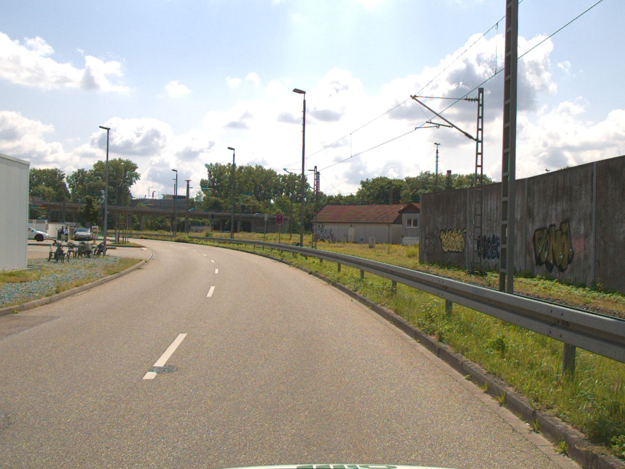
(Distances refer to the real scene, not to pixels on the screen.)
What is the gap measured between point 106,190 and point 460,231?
67.5ft

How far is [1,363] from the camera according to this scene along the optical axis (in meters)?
7.43

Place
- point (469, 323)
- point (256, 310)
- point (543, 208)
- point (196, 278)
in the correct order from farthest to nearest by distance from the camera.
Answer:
point (543, 208) > point (196, 278) > point (256, 310) > point (469, 323)

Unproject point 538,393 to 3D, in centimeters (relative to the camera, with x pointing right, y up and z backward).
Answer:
(195, -131, -546)

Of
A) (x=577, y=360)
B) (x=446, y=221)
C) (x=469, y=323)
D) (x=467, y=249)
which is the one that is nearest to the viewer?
(x=577, y=360)

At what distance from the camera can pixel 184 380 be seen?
6654 mm

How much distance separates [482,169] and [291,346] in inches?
806

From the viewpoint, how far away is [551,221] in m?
24.2

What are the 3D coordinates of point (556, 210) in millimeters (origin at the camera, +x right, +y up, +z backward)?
(9203, 872, -23753)

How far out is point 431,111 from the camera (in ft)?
88.1

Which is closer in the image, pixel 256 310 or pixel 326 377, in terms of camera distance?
pixel 326 377

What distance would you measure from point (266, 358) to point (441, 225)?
29.0 m

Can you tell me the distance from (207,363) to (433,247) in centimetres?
3023

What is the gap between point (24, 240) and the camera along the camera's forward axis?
19.9 metres

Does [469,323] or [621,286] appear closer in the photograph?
[469,323]

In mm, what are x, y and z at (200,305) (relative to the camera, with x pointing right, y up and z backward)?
(-2389, -1445, -13412)

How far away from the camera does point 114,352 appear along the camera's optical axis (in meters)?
8.11

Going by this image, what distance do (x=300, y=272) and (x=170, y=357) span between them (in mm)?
16816

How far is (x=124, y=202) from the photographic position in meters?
61.7

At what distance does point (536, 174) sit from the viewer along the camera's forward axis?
25.7m

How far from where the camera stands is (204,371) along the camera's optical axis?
6.99 metres

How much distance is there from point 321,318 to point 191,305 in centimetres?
341

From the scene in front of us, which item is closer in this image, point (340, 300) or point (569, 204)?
point (340, 300)
